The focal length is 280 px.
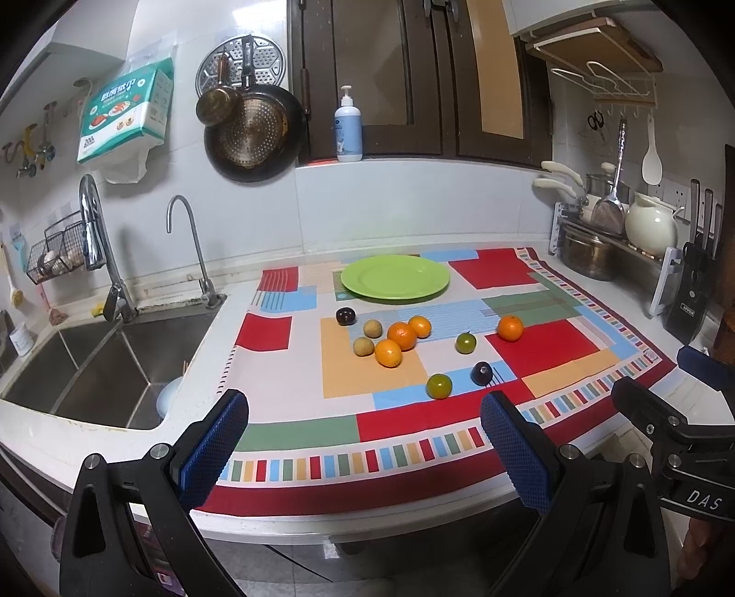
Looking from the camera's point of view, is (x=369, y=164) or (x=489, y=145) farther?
(x=489, y=145)

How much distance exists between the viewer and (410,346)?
374 mm

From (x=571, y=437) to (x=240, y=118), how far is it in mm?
740

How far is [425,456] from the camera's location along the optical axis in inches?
9.36

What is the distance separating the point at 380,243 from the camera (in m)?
0.664

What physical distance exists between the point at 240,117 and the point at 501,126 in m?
0.680

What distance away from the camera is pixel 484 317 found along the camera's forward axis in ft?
1.449

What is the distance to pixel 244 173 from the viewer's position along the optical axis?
51.1cm

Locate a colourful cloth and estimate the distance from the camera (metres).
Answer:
[542,354], 0.347 metres

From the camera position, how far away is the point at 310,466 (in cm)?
23.4

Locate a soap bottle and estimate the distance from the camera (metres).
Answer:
[347, 129], 0.525 metres

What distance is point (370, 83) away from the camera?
533 millimetres

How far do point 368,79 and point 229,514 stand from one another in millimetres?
845

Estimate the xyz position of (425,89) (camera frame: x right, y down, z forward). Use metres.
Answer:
(0.156, -0.562, 0.539)

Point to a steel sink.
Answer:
(105, 363)

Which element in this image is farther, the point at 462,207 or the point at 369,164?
the point at 462,207

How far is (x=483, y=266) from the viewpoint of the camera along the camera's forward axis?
2.065 ft

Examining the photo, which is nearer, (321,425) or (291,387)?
(321,425)

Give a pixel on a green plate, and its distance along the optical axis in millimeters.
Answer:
(395, 277), 591 millimeters

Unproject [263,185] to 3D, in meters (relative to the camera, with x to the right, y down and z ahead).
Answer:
(-0.224, -0.281, 0.557)

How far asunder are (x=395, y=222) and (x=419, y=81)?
391mm
